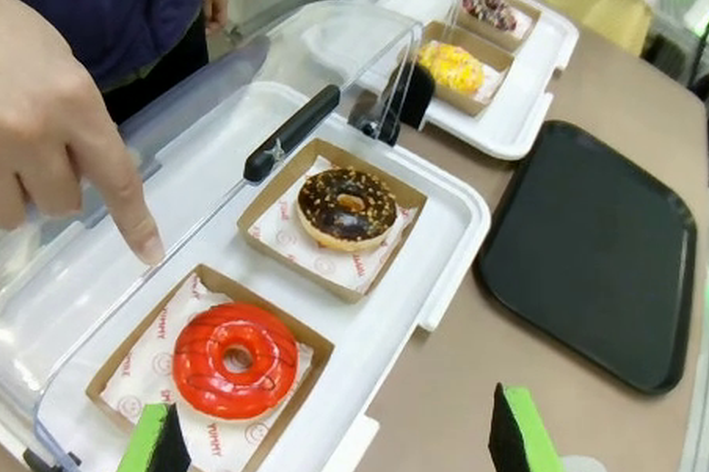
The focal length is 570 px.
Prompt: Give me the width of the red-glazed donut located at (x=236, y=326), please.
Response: 9.0 cm.

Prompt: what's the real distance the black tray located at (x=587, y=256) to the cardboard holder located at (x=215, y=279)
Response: 40.9 cm.

